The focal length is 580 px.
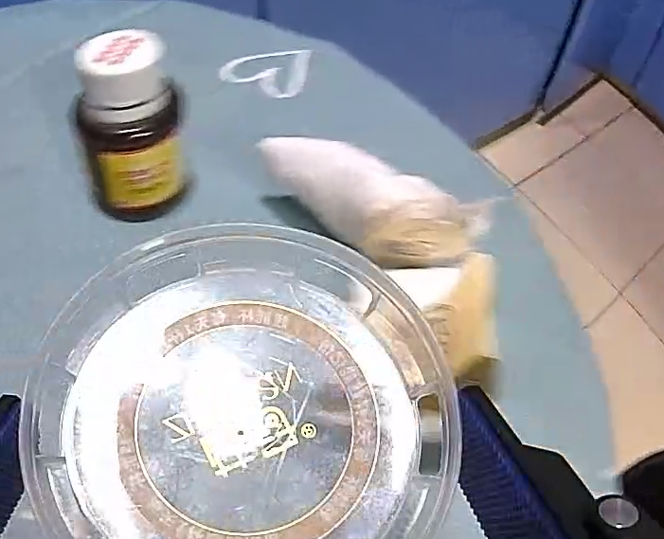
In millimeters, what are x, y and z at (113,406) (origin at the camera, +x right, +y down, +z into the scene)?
(-42, 28, 106)

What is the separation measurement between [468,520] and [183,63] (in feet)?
0.85

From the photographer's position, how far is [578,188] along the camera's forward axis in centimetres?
114.9

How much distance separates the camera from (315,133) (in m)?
0.27

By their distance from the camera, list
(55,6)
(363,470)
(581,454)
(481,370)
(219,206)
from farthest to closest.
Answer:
(55,6) → (219,206) → (581,454) → (481,370) → (363,470)

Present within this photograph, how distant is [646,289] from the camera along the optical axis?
102.3cm

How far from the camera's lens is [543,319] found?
22.4cm

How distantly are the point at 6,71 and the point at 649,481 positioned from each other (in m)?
0.50

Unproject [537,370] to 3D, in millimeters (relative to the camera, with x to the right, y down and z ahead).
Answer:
(79, 38, 210)

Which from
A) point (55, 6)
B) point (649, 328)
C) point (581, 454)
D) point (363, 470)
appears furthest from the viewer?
point (649, 328)

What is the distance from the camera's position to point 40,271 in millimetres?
209

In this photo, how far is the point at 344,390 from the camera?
0.369 feet

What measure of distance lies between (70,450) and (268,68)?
0.800 feet

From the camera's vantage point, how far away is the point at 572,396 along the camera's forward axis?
205mm

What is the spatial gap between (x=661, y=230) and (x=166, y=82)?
1.20m

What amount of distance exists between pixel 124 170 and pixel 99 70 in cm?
4.1

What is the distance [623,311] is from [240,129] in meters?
0.94

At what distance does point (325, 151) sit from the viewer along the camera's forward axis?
0.676 feet

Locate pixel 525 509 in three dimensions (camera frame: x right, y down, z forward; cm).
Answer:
(3.1, 3.7, 8.3)

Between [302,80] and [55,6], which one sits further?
[55,6]

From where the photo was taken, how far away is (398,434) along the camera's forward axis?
110 mm

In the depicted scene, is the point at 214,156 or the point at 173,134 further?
the point at 214,156

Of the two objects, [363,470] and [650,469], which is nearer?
[363,470]
